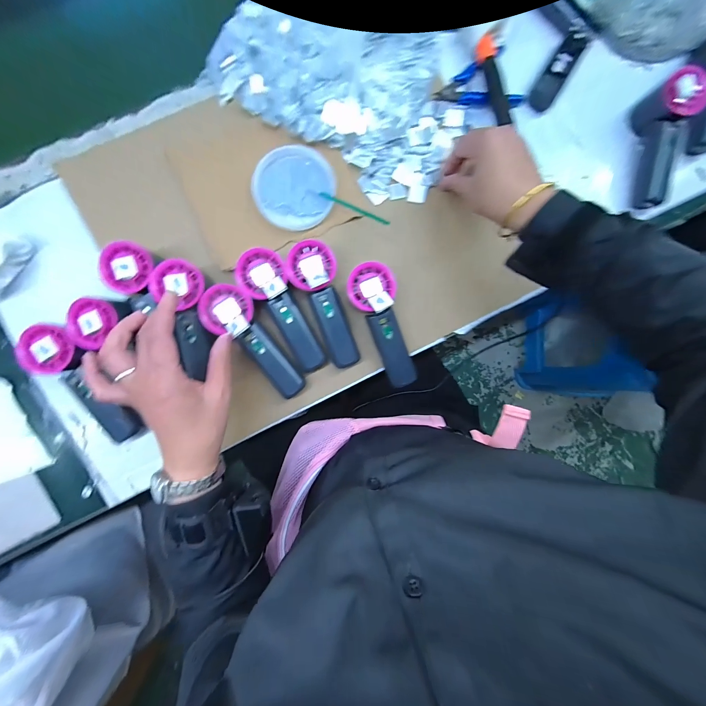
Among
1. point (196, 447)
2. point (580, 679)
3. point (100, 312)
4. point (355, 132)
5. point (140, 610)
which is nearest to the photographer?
point (580, 679)

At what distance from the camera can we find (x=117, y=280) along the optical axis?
0.33 meters

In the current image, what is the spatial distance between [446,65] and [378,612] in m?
0.58

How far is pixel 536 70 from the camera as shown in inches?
16.07

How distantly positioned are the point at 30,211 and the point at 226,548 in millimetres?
479

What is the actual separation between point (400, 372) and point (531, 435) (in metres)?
1.04

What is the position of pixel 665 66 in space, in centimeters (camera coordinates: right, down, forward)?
(45.3, -41.6, 43.2)

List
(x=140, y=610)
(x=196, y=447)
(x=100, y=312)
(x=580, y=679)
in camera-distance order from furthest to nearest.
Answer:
(x=140, y=610) > (x=100, y=312) > (x=196, y=447) > (x=580, y=679)

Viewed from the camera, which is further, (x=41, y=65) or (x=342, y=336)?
(x=41, y=65)

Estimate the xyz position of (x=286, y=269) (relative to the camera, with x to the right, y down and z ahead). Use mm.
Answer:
(-77, -97, 344)

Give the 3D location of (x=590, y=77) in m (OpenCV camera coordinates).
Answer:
(0.339, -0.393, 0.424)

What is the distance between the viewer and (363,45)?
34.9 cm

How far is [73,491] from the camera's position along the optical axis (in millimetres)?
385

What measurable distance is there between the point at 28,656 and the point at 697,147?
3.490 feet

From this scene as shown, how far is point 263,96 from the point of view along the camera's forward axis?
38.0 centimetres

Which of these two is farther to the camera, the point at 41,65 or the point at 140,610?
the point at 140,610

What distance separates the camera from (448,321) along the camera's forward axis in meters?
0.53

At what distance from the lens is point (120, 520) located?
588 millimetres

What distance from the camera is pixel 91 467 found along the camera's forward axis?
382 millimetres

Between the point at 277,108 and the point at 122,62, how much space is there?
302 millimetres

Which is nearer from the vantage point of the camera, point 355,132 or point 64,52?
point 355,132

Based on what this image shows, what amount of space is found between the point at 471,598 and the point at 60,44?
2.595 ft

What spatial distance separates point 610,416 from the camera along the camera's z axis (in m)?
1.13
